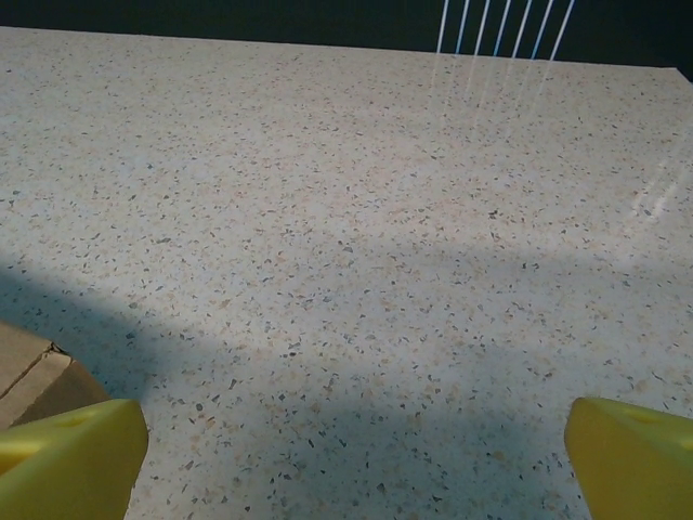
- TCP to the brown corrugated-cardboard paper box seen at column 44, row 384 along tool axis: 2.6 cm
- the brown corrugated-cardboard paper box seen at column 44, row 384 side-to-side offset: left by 9.0 cm
